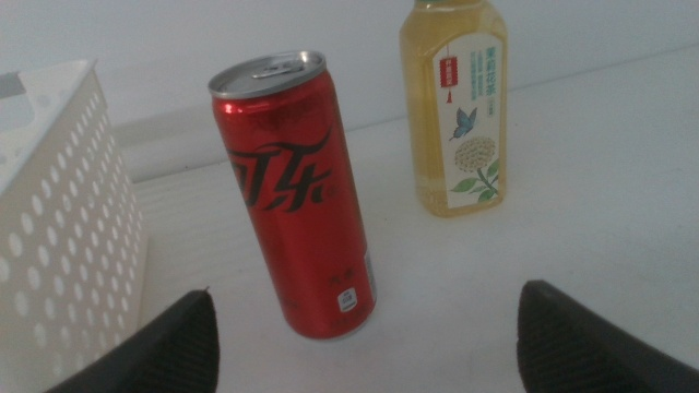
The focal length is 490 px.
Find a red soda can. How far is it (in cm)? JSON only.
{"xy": [275, 98], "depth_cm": 19.6}
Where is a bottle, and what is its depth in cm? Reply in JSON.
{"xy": [452, 31], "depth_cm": 28.6}
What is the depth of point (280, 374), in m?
0.26
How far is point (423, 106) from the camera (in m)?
0.32
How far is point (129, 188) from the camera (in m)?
0.37
